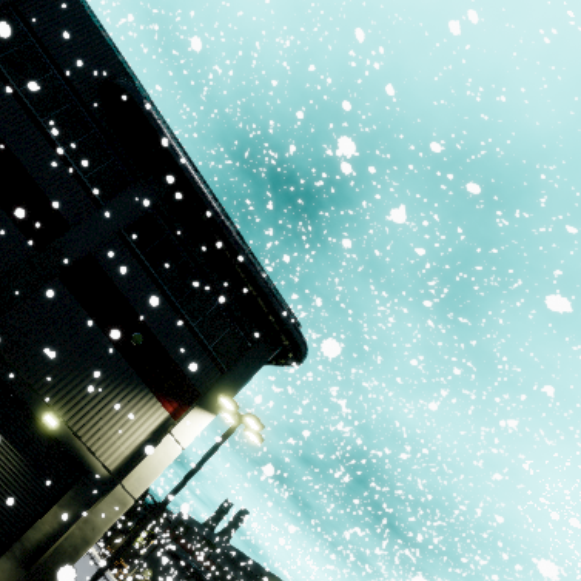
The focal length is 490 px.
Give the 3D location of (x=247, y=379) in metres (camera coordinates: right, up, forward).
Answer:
(-1.94, -3.78, 20.24)

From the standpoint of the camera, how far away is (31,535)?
14798 mm

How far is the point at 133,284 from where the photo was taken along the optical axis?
1782cm

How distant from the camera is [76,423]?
16044 millimetres

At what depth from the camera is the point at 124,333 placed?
17.4m

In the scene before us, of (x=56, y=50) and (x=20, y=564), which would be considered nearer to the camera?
(x=20, y=564)

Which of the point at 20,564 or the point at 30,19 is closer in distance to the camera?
the point at 20,564

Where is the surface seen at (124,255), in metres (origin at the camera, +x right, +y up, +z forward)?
(-6.28, 1.28, 17.71)

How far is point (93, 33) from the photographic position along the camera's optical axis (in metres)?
17.8

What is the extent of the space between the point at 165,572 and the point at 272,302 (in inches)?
1871

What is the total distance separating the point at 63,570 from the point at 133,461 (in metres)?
16.2

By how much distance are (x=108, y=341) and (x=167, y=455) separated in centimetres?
484

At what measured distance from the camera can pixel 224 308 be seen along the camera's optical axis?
792 inches

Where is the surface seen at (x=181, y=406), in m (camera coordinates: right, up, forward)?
(-4.37, -4.54, 18.52)

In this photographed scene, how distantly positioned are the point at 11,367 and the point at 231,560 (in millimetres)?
43171

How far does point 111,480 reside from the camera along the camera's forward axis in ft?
54.5

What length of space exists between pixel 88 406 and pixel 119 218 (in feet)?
22.5

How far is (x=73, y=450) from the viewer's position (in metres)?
15.9

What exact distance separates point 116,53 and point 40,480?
15638mm

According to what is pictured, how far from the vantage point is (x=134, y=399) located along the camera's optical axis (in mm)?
17408
